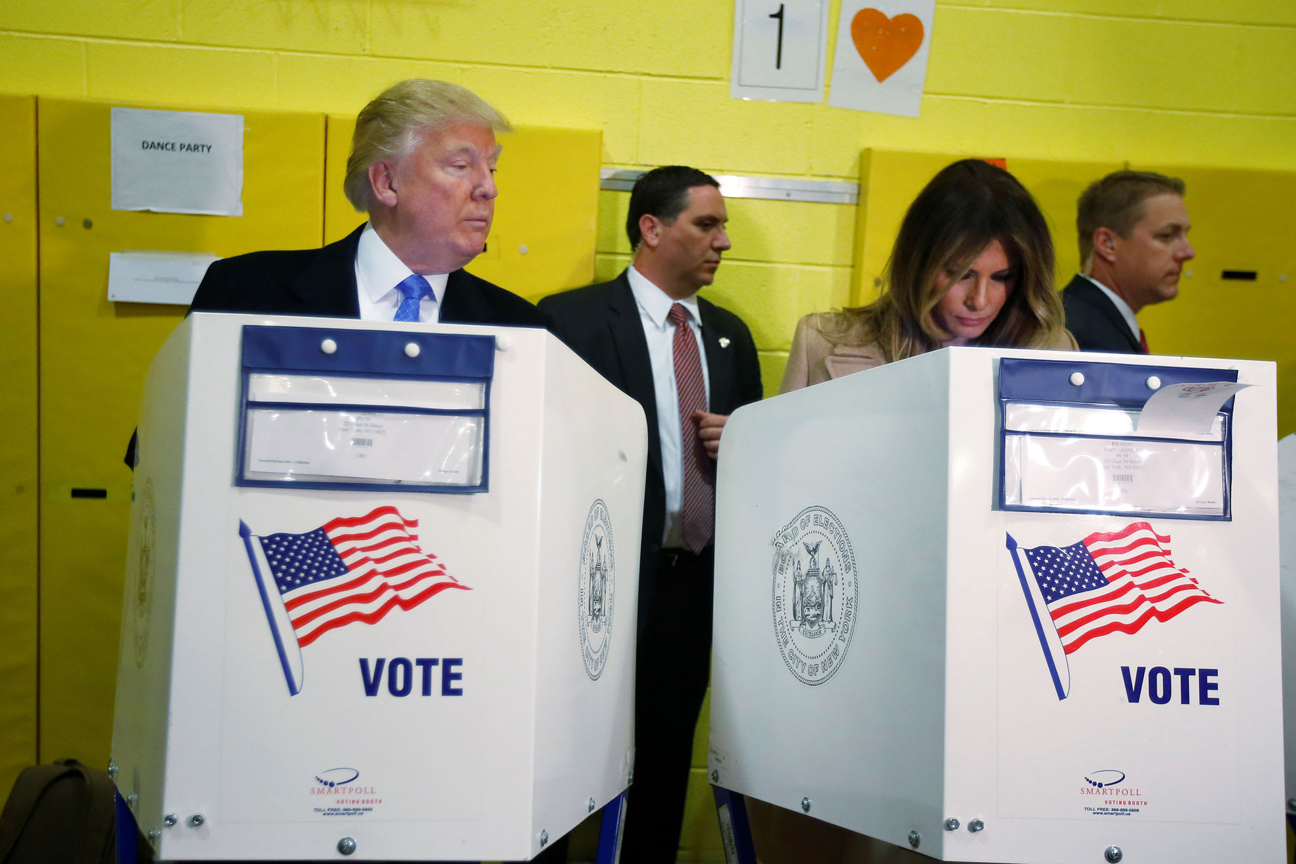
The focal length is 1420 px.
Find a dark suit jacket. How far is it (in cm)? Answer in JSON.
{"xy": [337, 288], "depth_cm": 209.1}
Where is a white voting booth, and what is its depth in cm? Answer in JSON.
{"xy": [377, 594], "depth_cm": 154.6}
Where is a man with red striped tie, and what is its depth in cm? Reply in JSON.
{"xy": [679, 476], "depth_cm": 283.4}
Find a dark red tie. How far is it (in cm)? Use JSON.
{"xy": [691, 441], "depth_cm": 283.5}
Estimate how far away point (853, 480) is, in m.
1.685
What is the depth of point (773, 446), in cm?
184.1
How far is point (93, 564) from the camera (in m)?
2.911
